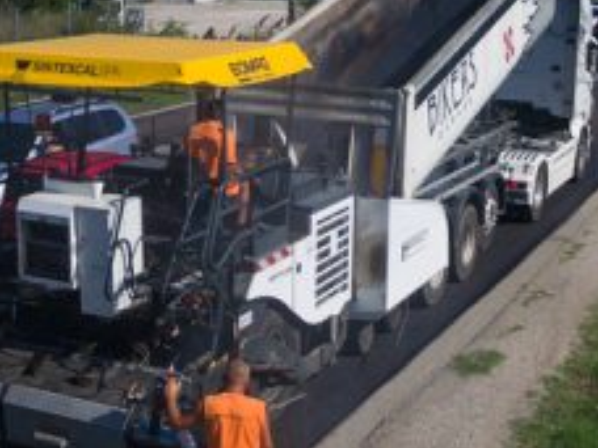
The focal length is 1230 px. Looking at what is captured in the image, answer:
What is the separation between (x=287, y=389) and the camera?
905 cm

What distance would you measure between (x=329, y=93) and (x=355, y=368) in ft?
8.97

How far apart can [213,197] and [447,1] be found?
811 cm

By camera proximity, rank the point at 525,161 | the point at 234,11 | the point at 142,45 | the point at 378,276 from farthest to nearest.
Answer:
the point at 234,11, the point at 525,161, the point at 378,276, the point at 142,45

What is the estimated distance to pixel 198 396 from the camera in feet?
25.5

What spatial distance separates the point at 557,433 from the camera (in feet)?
31.6

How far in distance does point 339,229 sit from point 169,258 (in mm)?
2273

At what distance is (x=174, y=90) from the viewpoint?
8.73 metres

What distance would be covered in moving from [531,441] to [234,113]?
4107 millimetres

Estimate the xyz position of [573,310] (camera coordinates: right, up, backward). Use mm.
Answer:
(2915, -923, -13036)

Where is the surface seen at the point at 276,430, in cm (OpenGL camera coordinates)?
(-15, -142, -833)

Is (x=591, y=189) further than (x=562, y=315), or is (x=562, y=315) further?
(x=591, y=189)

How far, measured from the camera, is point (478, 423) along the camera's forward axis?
9.98 meters

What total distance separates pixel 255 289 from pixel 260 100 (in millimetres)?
3146

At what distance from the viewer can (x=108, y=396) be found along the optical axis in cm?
810

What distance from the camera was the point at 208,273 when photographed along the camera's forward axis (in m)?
8.52

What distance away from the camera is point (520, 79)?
18.6 metres

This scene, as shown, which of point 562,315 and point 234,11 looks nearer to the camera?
point 562,315

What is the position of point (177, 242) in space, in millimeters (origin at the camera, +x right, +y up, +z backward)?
(-842, -129, -8477)

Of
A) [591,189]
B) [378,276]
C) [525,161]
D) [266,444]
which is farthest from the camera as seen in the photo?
[591,189]

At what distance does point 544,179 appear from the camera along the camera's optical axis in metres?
17.5

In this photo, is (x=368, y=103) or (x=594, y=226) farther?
(x=594, y=226)

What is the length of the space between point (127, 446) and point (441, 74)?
21.9 ft
